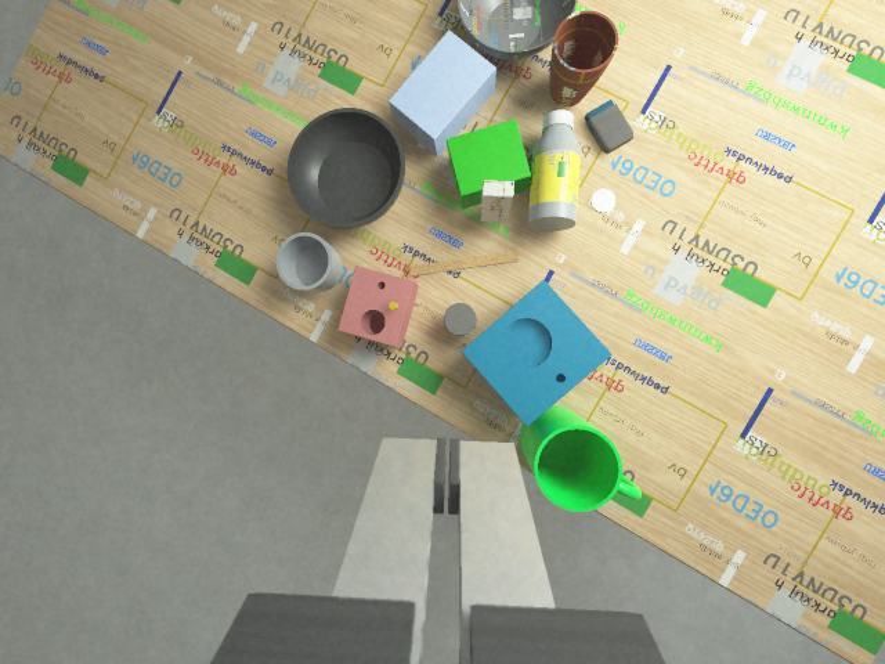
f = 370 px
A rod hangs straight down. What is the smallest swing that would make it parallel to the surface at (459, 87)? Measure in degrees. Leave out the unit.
90

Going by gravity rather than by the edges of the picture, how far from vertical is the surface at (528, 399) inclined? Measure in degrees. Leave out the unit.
90

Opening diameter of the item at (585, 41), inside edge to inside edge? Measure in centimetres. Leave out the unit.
5.2

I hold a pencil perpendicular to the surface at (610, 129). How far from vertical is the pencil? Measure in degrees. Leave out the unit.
0

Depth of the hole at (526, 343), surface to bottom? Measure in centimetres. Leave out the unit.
0.7

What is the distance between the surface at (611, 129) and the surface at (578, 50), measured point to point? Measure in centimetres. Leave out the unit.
8.4

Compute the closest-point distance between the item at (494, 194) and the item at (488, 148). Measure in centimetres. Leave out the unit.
0.5

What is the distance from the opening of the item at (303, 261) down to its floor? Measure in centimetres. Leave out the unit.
3.1

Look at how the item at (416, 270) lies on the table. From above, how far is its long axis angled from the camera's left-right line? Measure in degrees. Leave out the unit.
7

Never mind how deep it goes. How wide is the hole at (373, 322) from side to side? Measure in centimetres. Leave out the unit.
2.6

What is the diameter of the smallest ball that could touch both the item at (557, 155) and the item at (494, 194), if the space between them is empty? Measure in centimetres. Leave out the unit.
2.0

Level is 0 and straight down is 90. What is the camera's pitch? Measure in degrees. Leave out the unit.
85

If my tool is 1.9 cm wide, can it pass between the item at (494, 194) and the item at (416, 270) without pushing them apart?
Yes.

